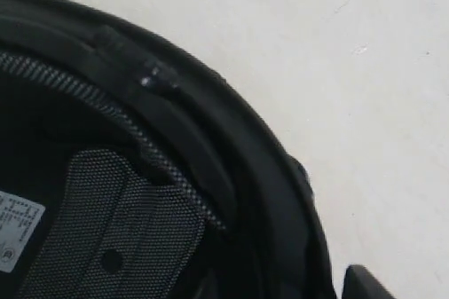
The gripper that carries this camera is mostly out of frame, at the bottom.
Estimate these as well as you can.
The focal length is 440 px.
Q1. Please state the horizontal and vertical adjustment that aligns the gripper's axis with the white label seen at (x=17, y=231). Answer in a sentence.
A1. It's 0.134 m to the left and 0.032 m down.

